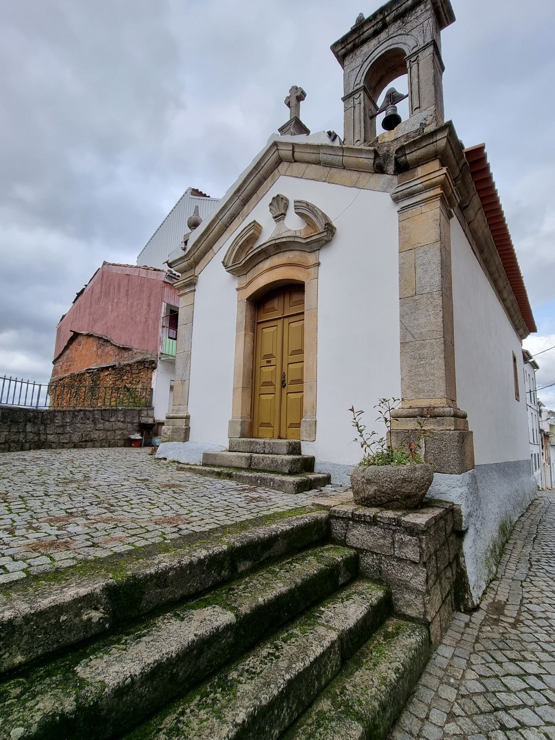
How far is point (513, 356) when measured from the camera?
8.90m

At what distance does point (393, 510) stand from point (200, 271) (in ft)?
17.4

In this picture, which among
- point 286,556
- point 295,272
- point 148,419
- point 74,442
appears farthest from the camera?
point 148,419

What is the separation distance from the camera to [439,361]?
367 cm

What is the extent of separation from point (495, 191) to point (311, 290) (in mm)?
2888

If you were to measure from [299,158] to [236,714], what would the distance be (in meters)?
5.94

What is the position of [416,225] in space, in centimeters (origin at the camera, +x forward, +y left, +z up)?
(407, -149, 154)

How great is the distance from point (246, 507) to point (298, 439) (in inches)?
71.5

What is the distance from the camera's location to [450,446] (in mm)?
3409

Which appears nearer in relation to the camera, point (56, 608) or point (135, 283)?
point (56, 608)

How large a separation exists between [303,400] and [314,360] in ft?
1.83

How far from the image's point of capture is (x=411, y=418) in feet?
12.1

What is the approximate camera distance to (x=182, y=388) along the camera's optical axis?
6.54 m

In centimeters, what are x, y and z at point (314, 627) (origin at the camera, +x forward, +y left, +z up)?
(197, -20, -138)

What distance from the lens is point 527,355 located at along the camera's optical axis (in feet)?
43.1

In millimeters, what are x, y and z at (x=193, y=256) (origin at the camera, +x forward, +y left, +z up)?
(6790, 1472, 1990)

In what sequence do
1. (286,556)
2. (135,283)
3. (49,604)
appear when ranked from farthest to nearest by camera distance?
(135,283) → (286,556) → (49,604)

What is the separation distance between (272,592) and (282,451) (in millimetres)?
2723

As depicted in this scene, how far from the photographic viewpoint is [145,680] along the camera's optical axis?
52.2 inches

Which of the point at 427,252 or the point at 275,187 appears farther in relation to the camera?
the point at 275,187

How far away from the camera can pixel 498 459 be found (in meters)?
5.73

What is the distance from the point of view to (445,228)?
4.10 metres

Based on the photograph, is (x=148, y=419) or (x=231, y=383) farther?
(x=148, y=419)
